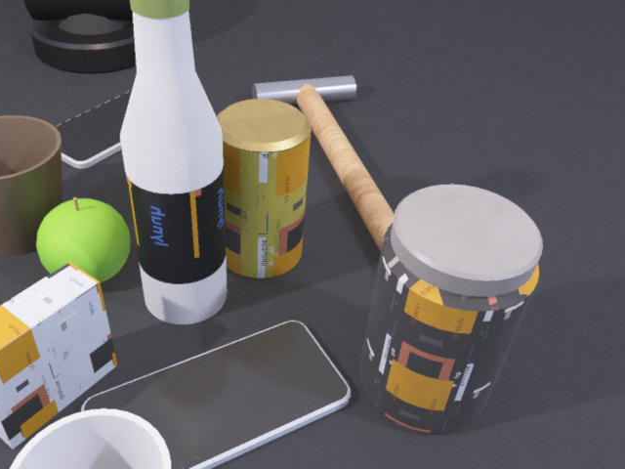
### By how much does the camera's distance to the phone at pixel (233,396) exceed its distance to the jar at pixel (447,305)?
8 cm farther.

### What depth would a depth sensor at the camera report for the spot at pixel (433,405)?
That's 37 cm.

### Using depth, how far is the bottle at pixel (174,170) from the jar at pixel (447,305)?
About 17 cm apart.

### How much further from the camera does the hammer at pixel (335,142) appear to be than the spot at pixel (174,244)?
The hammer at pixel (335,142) is farther by 20 cm.

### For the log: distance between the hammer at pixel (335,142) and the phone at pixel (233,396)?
28 cm

